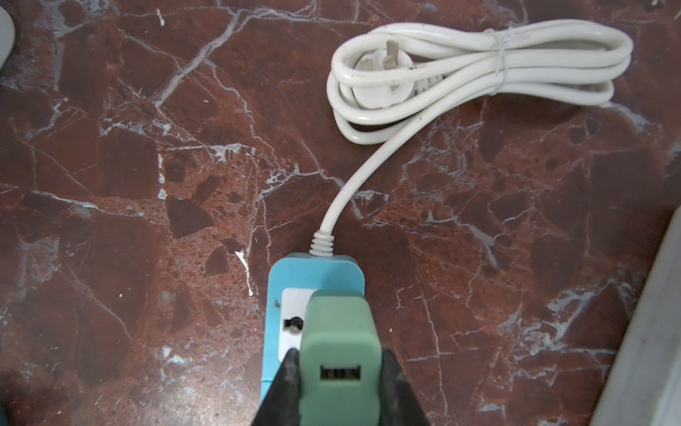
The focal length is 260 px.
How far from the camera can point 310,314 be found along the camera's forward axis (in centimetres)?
9.7

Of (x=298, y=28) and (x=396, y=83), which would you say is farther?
(x=298, y=28)

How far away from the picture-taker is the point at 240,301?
0.532ft

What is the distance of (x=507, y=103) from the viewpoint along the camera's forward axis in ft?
0.581

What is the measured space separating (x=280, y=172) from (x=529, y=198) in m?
0.161

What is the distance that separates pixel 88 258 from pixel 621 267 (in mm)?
333

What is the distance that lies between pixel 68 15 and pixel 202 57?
9.5cm

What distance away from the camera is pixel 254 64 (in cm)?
17.4

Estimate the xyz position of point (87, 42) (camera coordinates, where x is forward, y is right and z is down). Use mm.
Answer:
(172, -169, -107)

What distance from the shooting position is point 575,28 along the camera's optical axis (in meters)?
0.155

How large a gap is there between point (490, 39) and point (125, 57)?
8.98 inches

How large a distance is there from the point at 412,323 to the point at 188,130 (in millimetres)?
182

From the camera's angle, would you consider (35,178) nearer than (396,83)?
No

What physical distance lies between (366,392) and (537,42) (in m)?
0.194

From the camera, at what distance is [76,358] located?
0.157 meters

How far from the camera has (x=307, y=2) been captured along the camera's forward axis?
0.586 ft

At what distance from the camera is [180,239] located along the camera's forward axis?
164 mm

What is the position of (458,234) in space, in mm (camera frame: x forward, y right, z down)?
(170, 74, 13)

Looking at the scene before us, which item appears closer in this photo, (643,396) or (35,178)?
(643,396)

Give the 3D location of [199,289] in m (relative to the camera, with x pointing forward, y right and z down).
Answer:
(0.162, -0.086, 0.044)

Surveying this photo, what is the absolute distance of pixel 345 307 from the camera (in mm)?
102
